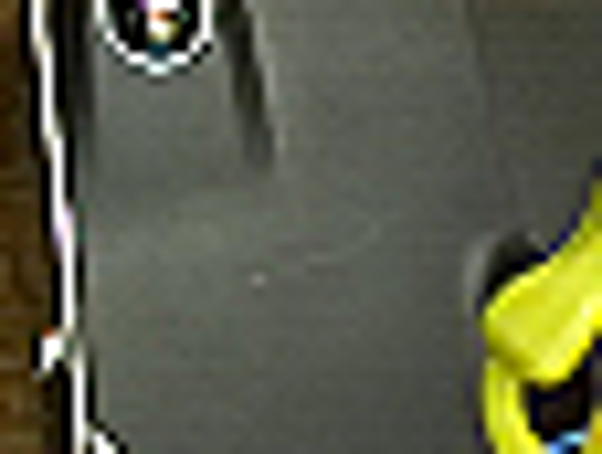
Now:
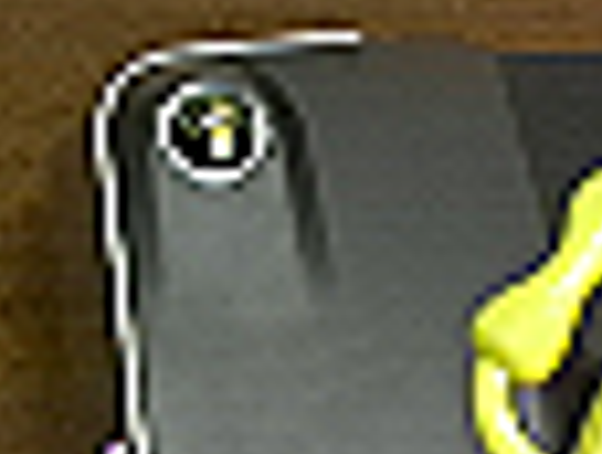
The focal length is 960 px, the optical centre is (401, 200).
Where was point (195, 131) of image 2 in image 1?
[132, 14]
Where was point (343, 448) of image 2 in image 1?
[283, 335]
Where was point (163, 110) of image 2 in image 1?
out of view
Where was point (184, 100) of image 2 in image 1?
out of view
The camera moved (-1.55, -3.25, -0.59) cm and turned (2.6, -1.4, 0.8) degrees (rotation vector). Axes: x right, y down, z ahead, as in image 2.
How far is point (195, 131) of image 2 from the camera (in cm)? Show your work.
Match in image 1: (132, 14)
Lens distortion: small
Without the rotation = (132, 14) rotated by (-2.6, 1.4, -0.8) degrees = (157, 63)
Shift in y = 63 - 131 = -68 px
Pixels from centre = 63 - 200 = -137 px
Depth = (focal length * move down - pixels from centre * move ahead) / shift = (960 * (-3.25) - (-137) * (-0.59)) / (-68) = (-3120 - 80.83) / (-68) = -3200.83 / (-68) = 47.1 cm
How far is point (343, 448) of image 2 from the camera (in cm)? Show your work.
Match in image 1: (283, 335)
Lens distortion: small
Without the rotation = (283, 335) rotated by (-2.6, 1.4, -0.8) degrees = (308, 381)
Shift in y = 381 - 448 = -67 px
Pixels from centre = 381 - 200 = 181 px
Depth = (focal length * move down - pixels from centre * move ahead) / shift = (960 * (-3.25) - 181 * (-0.59)) / (-67) = (-3120 - (-106.79)) / (-67) = -3013.21 / (-67) = 45.0 cm
